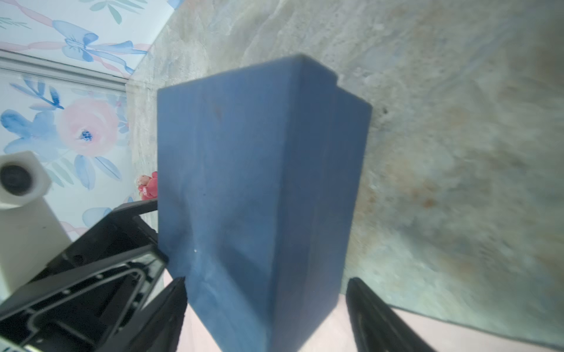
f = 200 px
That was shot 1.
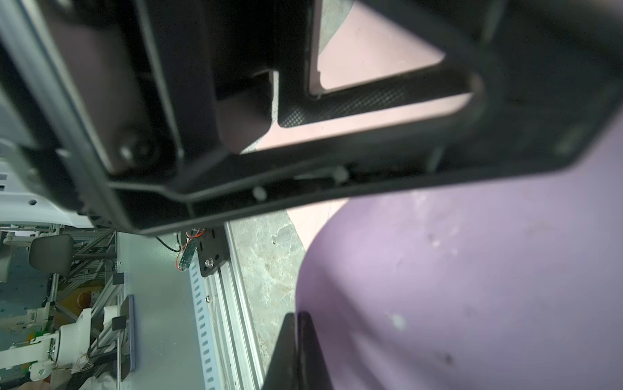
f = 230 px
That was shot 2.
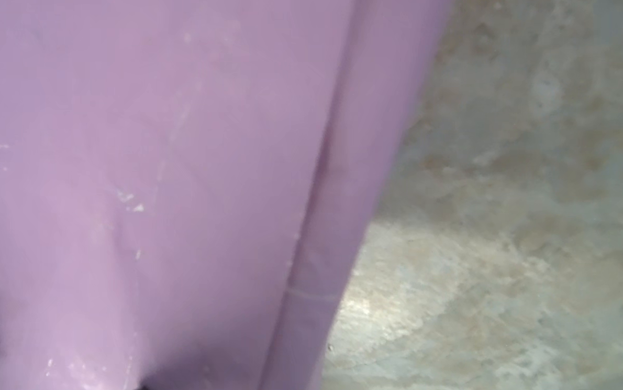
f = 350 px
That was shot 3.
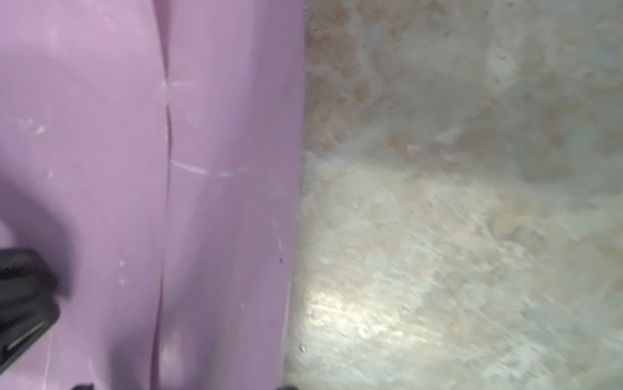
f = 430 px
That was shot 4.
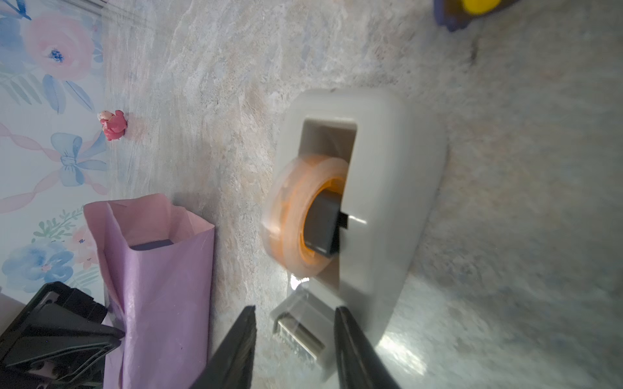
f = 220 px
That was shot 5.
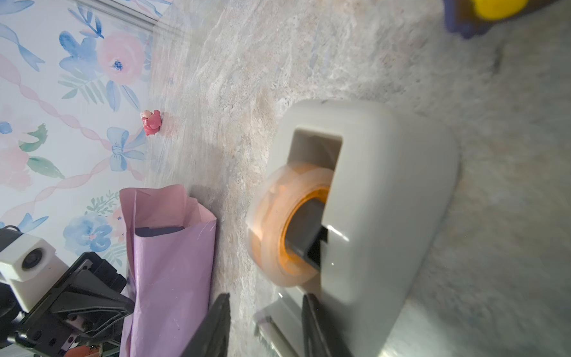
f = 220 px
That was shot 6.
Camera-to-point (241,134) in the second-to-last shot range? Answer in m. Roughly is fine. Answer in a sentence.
The camera sees point (241,134) in the second-to-last shot at a depth of 0.19 meters.
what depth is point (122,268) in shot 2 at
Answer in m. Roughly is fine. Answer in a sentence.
Looking through the camera, point (122,268) in shot 2 is about 0.63 meters away.
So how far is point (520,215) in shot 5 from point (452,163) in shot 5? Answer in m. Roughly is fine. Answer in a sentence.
The distance from point (520,215) in shot 5 to point (452,163) in shot 5 is 0.03 meters.
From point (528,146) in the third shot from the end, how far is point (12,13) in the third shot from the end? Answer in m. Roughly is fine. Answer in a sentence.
The real-world distance between point (528,146) in the third shot from the end and point (12,13) in the third shot from the end is approximately 0.14 meters.
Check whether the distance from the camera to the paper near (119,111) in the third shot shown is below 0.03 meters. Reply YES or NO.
NO
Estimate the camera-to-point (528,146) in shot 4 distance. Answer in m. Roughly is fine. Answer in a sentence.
The z-distance from the camera to point (528,146) in shot 4 is 0.14 meters.
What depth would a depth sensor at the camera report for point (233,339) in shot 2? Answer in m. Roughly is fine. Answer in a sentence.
From where the picture was taken, point (233,339) in shot 2 is about 0.29 meters away.
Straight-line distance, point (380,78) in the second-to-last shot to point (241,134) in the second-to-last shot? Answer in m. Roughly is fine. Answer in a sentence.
The Euclidean distance from point (380,78) in the second-to-last shot to point (241,134) in the second-to-last shot measures 0.12 meters.
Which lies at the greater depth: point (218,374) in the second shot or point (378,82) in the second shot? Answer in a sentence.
Looking at point (218,374) in the second shot and point (378,82) in the second shot, the one further back is point (218,374) in the second shot.
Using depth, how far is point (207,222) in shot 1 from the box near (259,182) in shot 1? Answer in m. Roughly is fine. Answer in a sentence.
From point (207,222) in shot 1 to the box near (259,182) in shot 1 it is 0.05 meters.
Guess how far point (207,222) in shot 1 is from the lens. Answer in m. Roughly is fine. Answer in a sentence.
Looking through the camera, point (207,222) in shot 1 is about 0.10 meters away.
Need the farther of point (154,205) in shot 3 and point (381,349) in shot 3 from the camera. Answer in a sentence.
Looking at point (154,205) in shot 3 and point (381,349) in shot 3, the one further back is point (381,349) in shot 3.
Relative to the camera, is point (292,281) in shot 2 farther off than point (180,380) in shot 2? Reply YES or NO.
NO
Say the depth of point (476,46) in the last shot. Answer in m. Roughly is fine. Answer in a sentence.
In camera coordinates, point (476,46) in the last shot has a depth of 0.09 meters.
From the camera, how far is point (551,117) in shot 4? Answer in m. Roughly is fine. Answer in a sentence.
The camera sees point (551,117) in shot 4 at a depth of 0.14 meters.
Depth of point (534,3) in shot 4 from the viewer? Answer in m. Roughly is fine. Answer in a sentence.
Point (534,3) in shot 4 has a depth from the camera of 0.13 meters.
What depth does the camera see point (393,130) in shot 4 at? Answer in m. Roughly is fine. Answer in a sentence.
Seen from the camera, point (393,130) in shot 4 lies at a depth of 0.15 meters.
